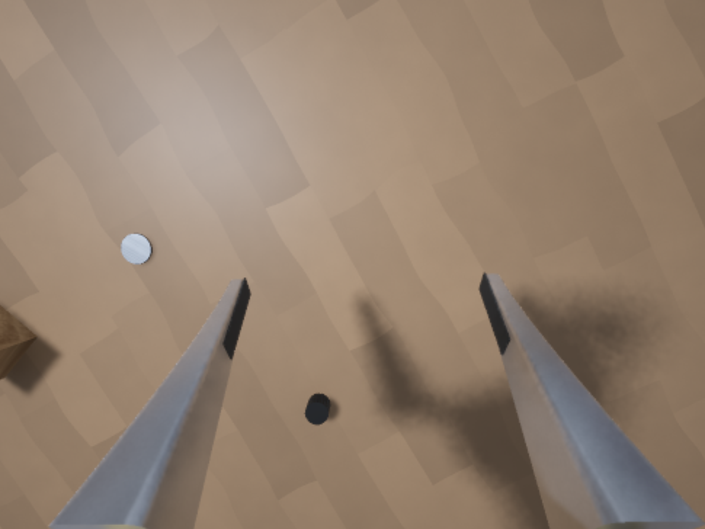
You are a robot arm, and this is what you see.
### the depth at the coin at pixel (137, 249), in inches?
9.3 in

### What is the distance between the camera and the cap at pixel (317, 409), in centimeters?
23.3 cm

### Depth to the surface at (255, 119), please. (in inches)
8.8 in

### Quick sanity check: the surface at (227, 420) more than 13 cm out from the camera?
yes

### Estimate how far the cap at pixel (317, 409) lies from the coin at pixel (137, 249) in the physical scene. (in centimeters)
15.8 cm

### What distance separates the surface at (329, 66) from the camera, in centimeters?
21.7 cm

